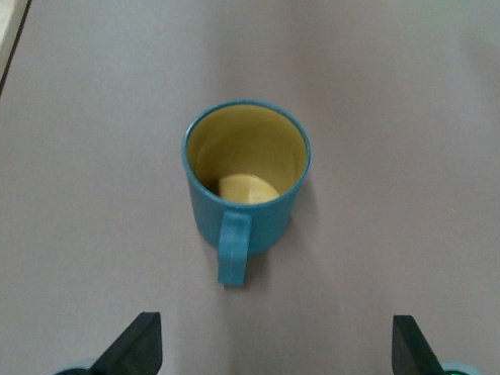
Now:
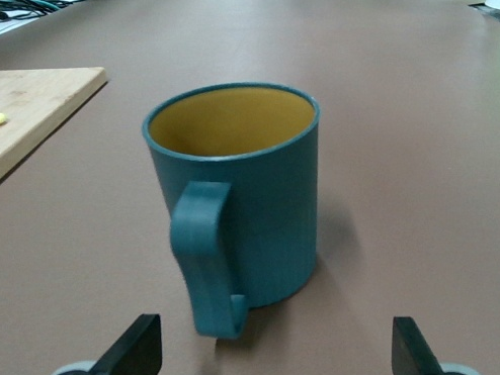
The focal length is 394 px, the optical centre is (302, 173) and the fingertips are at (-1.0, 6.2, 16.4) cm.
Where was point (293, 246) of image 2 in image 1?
[278, 221]
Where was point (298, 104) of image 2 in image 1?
[291, 128]
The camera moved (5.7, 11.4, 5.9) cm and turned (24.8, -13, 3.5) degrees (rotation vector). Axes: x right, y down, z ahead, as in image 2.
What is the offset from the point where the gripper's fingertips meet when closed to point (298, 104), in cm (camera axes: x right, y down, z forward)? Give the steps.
Match in image 1: (291, 128)
Lens distortion: small
Without the rotation = (291, 128) rotated by (-24.8, 13, -3.5) degrees = (387, 303)
Parallax in y = 303 - 104 = 199 px
Pixels from centre = 303 - 173 = 130 px
Depth = (focal length * move down - pixels from centre * move ahead) / parallax = (394 * 11.4 - 130 * 5.9) / 199 = (4491.6 - 767) / 199 = 3724.6 / 199 = 18.7 cm
Right of the camera = (x - centre x) * depth / focal length = (298 - 302) * 18.7 / 394 = -0.2 cm
Down from the camera = (y - centre y) * depth / focal length = (104 - 173) * 18.7 / 394 = -3.3 cm
From the fingertips = (right, down, depth) - fingertips = (-0.2, -3.3, 18.7) - (-1.0, 6.2, 16.4) = (0.8, -9.5, 2.3) cm
Is that point where the fingertips would close? no
